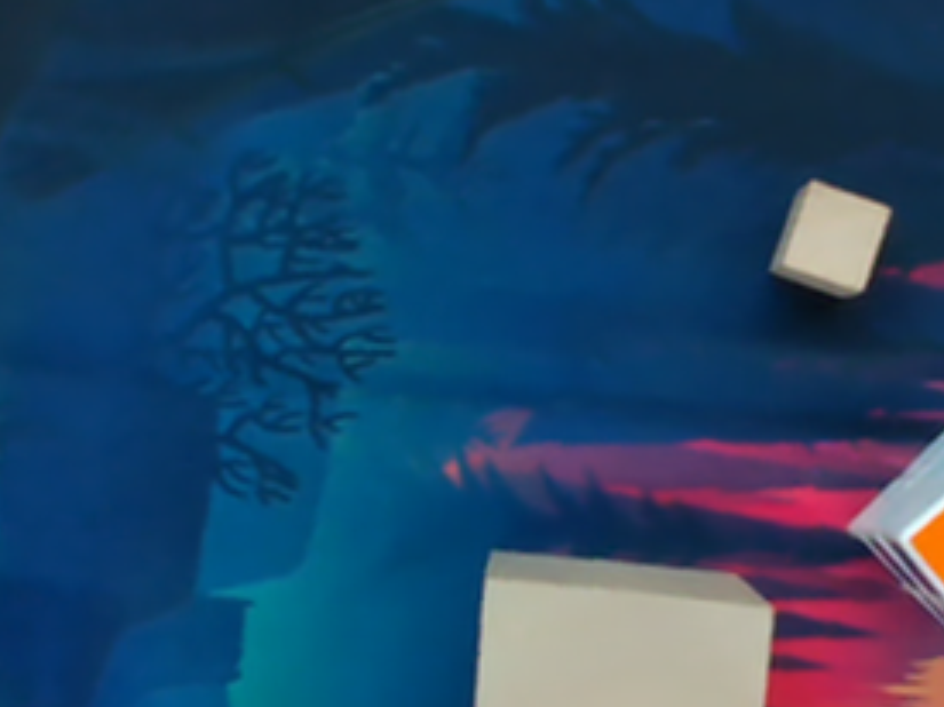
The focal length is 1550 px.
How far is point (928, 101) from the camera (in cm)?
36.8
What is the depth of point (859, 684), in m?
0.373
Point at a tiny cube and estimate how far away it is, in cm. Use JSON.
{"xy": [839, 224], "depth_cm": 34.9}
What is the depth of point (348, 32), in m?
0.360
